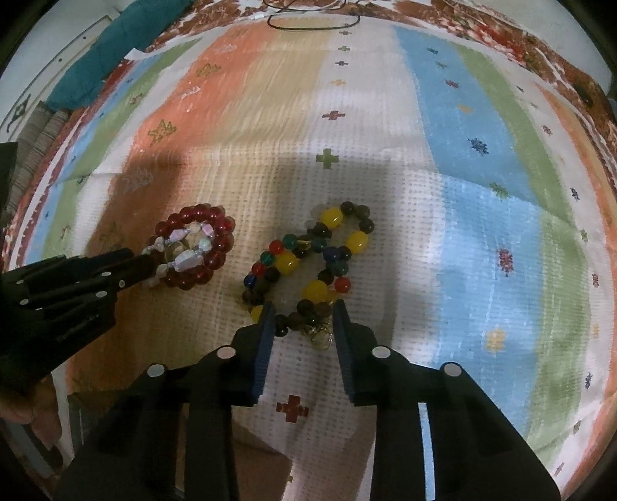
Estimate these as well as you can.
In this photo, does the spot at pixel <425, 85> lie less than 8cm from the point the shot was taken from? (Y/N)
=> N
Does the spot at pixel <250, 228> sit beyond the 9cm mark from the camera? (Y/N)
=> Y
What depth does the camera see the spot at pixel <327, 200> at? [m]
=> About 0.159m
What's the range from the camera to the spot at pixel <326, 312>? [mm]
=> About 133mm
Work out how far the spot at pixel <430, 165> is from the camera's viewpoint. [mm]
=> About 156mm
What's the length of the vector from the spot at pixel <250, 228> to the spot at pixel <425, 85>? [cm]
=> About 24.8cm
